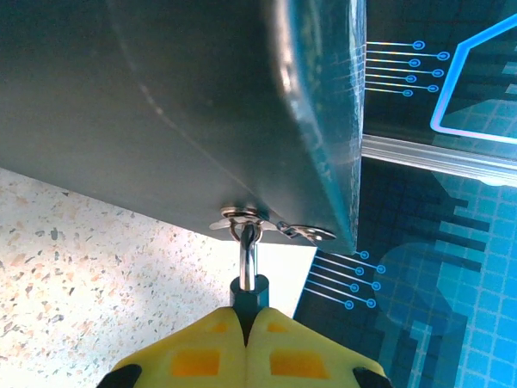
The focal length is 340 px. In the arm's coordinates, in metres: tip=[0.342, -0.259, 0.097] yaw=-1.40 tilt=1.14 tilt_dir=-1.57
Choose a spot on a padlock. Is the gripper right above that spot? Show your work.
Padlock: pixel (249, 295)
Where the gripper would land: (42, 242)
Offset right in the picture ≈ 0.004 m
Offset up in the picture ≈ 0.011 m (measured in the arm's xy plane; from this camera angle, the point appears below the landing spot)
Picture right, in the arm's axes = (cos(yaw), sin(yaw)) = (cos(-1.40), sin(-1.40)) = (0.170, -0.985)
Picture up, in the arm's axes = (-sin(yaw), cos(yaw)) = (0.985, 0.170)
Move = offset right × picture right + offset up × picture up = 0.004 × (0.170, -0.985) + 0.011 × (0.985, 0.170) = (0.012, -0.002) m
New position = tip + move = (0.342, -0.259) + (0.012, -0.002) = (0.354, -0.261) m
Distance to move = √(0.012² + (-0.002)²) = 0.012 m
Lined up (within 0.02 m)? 0.012 < 0.02, so yes
